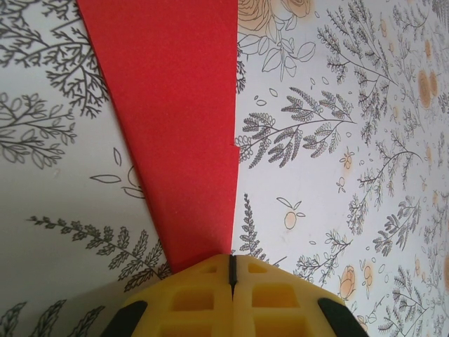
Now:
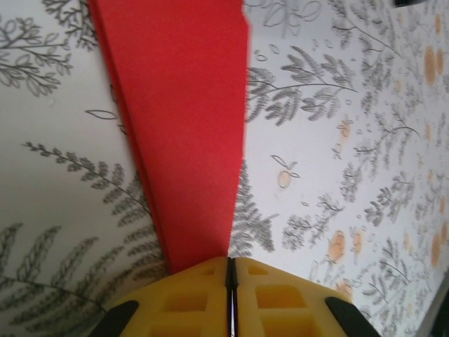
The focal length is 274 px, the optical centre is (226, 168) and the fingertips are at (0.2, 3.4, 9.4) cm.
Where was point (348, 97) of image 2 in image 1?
[348, 130]
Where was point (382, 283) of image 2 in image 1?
[397, 315]
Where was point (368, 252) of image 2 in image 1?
[380, 284]
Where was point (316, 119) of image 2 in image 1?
[318, 155]
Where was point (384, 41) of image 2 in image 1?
[378, 71]
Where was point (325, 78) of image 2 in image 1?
[324, 114]
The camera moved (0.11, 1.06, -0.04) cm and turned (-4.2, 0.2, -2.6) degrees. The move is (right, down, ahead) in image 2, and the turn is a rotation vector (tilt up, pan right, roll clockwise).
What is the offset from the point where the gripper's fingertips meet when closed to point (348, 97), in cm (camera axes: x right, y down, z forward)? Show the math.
Same point in image 1: (348, 130)
Lens distortion: small
Corrected for the turn = (348, 130) rotated by (4.2, -0.2, 2.6) degrees = (350, 115)
Shift in y = 115 − 97 = 18 px
Pixels from centre = 115 − 168 = -53 px
Depth = (focal length × move down − pixels from centre × move ahead) ÷ shift = (274 × 1.06 − (-53) × (-0.04)) ÷ 18 = (290.44 − 2.12) ÷ 18 = 288.32 ÷ 18 = 16.0 cm
Right of the camera = (x − centre x) × depth ÷ focal length = (348 − 226) × 16.0 ÷ 274 = 7.1 cm
Down from the camera = (y − centre y) × depth ÷ focal length = (97 − 168) × 16.0 ÷ 274 = -4.1 cm
Offset = (right, down, depth) − fingertips = (7.1, -4.1, 16.0) − (0.2, 3.4, 9.4) = (6.9, -7.5, 6.6) cm
Between the fingers? no
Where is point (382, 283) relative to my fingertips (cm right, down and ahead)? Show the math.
Same point in image 1: (397, 315)
Lens distortion: small
Corrected for the turn = (397, 315) rotated by (4.2, -0.2, 2.6) degrees = (383, 297)
Shift in y = 297 − 283 = 14 px
Pixels from centre = 297 − 168 = 129 px
Depth = (focal length × move down − pixels from centre × move ahead) ÷ shift = (274 × 1.06 − 129 × (-0.04)) ÷ 14 = (290.44 − (-5.16)) ÷ 14 = 295.6 ÷ 14 = 21.1 cm
Right of the camera = (x − centre x) × depth ÷ focal length = (382 − 226) × 21.1 ÷ 274 = 12.0 cm
Down from the camera = (y − centre y) × depth ÷ focal length = (283 − 168) × 21.1 ÷ 274 = 8.9 cm
Offset = (right, down, depth) − fingertips = (12.0, 8.9, 21.1) − (0.2, 3.4, 9.4) = (11.8, 5.5, 11.7) cm
Between the fingers? no
